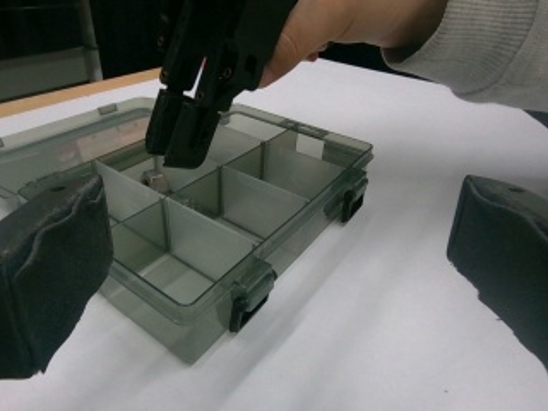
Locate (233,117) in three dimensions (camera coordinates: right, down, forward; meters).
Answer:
(-0.036, -0.077, 0.325)

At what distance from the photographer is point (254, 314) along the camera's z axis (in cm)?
18.3

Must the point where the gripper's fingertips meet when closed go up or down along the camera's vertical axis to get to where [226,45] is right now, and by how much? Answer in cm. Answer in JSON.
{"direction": "up", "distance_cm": 7.9}

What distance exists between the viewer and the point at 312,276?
0.219 meters

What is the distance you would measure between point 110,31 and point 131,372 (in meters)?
1.569

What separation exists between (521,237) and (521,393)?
0.138 m

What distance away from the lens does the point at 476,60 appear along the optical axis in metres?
0.228

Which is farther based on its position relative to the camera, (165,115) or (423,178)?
(423,178)

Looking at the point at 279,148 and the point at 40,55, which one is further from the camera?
the point at 40,55

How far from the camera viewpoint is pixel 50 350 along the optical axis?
0.066 m

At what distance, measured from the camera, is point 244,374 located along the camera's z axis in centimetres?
16.4

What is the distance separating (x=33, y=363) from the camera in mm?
62

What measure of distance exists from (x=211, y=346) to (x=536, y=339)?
5.33 inches

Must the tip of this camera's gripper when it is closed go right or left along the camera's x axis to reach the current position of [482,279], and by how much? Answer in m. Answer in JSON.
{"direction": "right", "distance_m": 0.042}

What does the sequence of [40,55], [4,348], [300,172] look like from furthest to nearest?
[40,55]
[300,172]
[4,348]

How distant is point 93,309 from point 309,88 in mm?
441

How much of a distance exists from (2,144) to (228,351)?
0.273 m

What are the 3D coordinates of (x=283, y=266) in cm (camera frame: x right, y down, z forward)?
(0.5, 3.5, 21.5)

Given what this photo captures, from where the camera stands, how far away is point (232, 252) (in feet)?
0.610

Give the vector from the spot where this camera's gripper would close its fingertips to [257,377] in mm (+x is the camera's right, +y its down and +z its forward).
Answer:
(-11, 74, 52)

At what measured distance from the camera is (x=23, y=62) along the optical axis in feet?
4.222

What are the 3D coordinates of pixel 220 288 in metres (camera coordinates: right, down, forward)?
(-0.023, 0.035, 0.155)

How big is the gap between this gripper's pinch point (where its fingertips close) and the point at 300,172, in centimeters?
15.1

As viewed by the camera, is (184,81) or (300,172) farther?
(300,172)

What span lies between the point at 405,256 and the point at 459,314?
1.90 inches

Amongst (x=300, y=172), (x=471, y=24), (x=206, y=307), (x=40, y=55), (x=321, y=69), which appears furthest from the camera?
(x=40, y=55)

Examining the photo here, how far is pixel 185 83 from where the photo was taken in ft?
0.750
